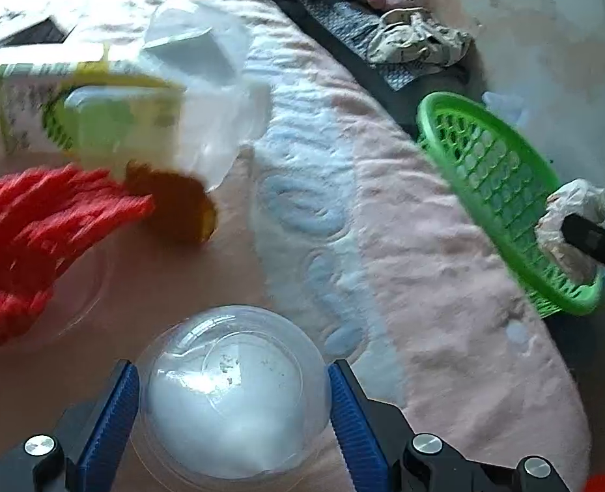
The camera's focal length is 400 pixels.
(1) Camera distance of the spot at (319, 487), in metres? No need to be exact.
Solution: Maybe 0.13 m.
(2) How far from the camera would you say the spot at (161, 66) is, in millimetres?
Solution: Roughly 179 mm from the viewpoint.
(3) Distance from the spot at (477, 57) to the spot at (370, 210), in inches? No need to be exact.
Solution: They're about 41 in apart.
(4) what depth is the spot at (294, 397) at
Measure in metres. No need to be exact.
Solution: I'd say 0.11 m.
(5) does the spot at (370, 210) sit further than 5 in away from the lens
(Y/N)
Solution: Y.
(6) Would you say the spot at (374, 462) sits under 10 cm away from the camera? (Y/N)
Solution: Y.
